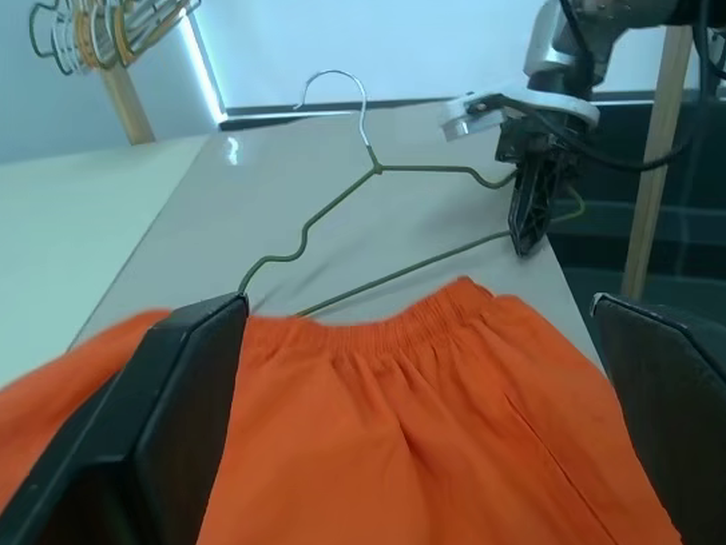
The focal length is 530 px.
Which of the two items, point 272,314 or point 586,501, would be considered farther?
point 272,314

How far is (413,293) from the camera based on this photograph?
0.41 m

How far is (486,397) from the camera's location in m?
0.28

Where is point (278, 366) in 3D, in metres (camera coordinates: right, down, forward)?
(-0.052, 0.058, 0.328)

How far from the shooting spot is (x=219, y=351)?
0.09 metres

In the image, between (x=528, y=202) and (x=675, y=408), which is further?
(x=528, y=202)

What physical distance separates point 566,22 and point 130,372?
1.326 feet

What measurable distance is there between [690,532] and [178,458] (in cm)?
7.2

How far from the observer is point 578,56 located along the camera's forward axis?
387mm

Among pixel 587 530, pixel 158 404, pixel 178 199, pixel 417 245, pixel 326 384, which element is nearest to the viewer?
pixel 158 404

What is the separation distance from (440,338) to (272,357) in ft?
0.35

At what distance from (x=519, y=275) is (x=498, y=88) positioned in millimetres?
141

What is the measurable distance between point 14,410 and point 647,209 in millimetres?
743

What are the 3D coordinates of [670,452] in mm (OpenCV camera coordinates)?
(46, 27, 77)

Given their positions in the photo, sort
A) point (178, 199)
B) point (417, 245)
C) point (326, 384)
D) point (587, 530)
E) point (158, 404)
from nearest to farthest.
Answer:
point (158, 404) → point (587, 530) → point (326, 384) → point (417, 245) → point (178, 199)

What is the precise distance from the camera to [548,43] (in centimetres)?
39.2

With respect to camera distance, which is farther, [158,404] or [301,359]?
[301,359]

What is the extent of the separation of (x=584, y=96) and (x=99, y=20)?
2.032ft

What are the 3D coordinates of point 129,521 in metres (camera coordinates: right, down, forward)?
(-0.028, 0.030, 0.063)

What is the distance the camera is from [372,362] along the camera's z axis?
32.3 cm

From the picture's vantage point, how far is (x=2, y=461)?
0.32 meters

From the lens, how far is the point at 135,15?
2.395ft

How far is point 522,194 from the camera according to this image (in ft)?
1.33
